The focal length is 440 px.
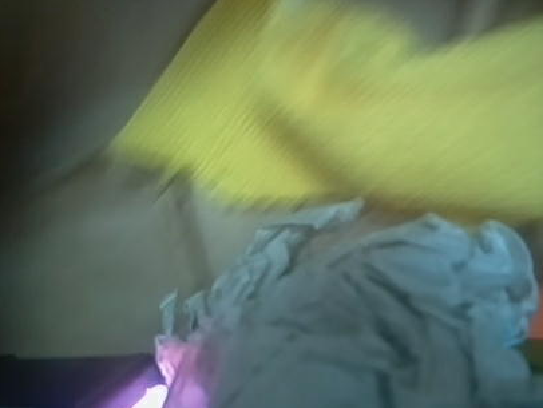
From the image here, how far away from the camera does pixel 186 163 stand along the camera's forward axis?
0.144 meters

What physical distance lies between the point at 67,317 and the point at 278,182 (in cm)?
8.1

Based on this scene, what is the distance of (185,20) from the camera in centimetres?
13.4

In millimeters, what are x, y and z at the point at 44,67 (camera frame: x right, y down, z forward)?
(-64, -38, 125)

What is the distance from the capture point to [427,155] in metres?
0.110

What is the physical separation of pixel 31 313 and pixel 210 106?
0.089m

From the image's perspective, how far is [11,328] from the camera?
143mm

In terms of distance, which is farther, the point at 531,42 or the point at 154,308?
the point at 154,308

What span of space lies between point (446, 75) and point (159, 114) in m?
0.086

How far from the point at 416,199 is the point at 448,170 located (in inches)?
0.44

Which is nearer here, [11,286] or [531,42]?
[531,42]

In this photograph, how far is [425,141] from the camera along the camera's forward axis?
0.109m

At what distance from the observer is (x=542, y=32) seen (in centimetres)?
10.9

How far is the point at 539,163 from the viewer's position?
11.0 centimetres

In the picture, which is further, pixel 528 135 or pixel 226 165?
pixel 226 165

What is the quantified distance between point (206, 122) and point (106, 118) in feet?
0.104

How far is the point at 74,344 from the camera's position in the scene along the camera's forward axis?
0.467 feet

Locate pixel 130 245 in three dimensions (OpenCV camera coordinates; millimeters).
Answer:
(-46, 13, 145)

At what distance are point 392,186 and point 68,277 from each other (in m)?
0.106

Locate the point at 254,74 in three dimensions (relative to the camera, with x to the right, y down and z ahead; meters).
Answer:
(-0.005, -0.035, 0.120)

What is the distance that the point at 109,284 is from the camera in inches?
5.67
